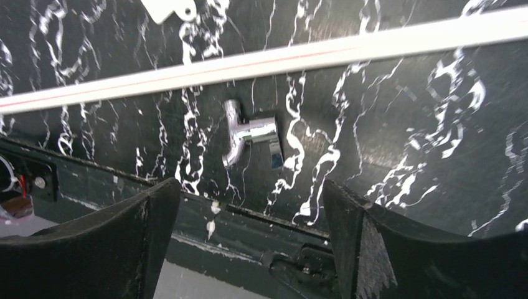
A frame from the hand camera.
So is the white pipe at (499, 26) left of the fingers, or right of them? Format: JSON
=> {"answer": "right"}
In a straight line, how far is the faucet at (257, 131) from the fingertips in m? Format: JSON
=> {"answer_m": 0.149}
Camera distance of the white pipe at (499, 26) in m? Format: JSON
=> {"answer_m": 0.225}
